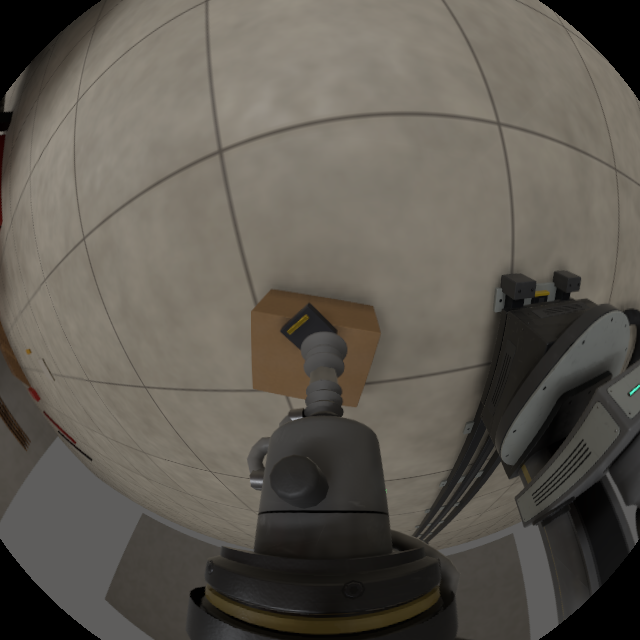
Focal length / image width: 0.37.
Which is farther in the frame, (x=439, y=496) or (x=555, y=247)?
(x=439, y=496)

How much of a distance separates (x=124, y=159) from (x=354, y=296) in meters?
0.713

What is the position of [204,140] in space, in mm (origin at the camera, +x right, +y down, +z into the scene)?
(-246, -382, 350)

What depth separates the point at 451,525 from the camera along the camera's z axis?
4.174 ft

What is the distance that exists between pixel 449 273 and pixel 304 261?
30.4 cm

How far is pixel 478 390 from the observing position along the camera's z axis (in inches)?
21.98

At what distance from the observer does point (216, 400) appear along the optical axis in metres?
0.669

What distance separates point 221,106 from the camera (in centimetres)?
31.3

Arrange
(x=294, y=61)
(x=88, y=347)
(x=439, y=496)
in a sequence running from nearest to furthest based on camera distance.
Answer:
(x=294, y=61)
(x=88, y=347)
(x=439, y=496)

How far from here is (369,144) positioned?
0.341 metres

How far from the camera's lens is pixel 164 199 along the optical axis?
1.348ft

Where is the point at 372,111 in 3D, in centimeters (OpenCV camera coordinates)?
(9.9, -39.2, 30.8)

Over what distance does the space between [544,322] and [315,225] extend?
492 millimetres

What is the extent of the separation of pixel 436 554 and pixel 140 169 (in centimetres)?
73.7

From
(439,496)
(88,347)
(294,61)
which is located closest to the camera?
(294,61)

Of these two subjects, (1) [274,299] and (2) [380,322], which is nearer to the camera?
(1) [274,299]

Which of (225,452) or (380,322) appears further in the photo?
(225,452)

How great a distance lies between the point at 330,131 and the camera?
1.103 feet

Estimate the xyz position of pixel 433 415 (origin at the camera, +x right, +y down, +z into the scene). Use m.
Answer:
(0.344, 0.290, 0.611)

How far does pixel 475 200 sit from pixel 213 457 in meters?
1.291

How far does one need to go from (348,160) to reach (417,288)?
29.0 cm

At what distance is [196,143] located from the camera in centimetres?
35.3

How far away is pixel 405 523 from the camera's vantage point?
1151mm
